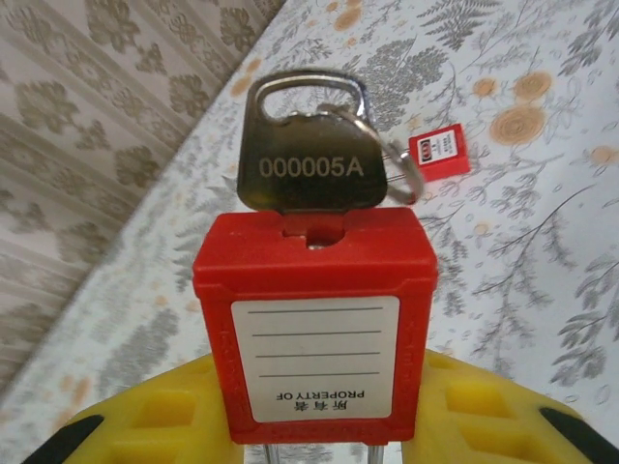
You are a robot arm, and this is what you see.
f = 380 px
point <482, 221>–the key @ <308, 164> distance: 255 mm.
more distant of the padlock @ <314, 256> / point <482, 221>: Point <482, 221>.
the key @ <308, 164> depth estimate: 63 mm.
point <125, 333> depth estimate: 444 mm.
